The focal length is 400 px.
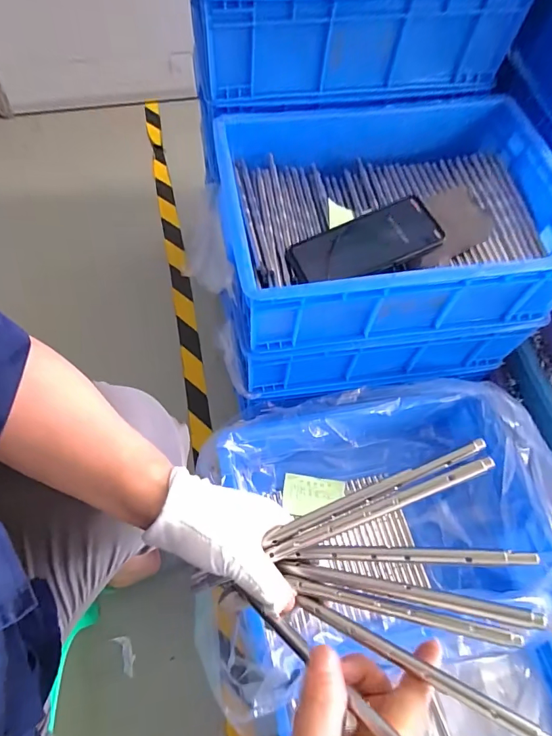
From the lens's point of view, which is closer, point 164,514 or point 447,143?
point 164,514

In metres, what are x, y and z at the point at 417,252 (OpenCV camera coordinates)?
(0.153, -0.118, 0.488)

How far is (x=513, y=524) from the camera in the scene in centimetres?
54.2

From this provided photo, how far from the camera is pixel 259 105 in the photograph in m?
0.617

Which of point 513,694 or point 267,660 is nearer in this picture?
point 267,660

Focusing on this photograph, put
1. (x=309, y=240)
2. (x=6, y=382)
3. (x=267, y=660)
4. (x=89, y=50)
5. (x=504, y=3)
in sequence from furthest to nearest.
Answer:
1. (x=89, y=50)
2. (x=504, y=3)
3. (x=309, y=240)
4. (x=267, y=660)
5. (x=6, y=382)

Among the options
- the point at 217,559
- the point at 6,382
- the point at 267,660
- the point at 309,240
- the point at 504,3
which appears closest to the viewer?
the point at 217,559

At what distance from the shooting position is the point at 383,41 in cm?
58.6

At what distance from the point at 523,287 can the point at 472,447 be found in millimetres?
344

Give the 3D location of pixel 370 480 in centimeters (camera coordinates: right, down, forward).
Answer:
(15.0, 19.0, 64.1)

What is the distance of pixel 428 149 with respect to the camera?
0.651m

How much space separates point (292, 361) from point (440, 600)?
36.0cm

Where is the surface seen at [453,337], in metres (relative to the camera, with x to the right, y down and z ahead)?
(0.229, -0.029, 0.564)

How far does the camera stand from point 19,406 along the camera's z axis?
25.6 centimetres

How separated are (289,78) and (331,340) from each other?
0.358 metres

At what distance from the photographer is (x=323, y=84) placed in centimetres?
61.9

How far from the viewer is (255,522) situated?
0.256 m

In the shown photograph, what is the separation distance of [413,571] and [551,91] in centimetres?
66.3

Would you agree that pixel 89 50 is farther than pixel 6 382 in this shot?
Yes

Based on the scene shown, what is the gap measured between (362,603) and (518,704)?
51.6cm

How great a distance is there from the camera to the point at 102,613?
1.878 feet

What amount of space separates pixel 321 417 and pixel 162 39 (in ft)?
4.128

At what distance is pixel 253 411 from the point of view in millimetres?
606
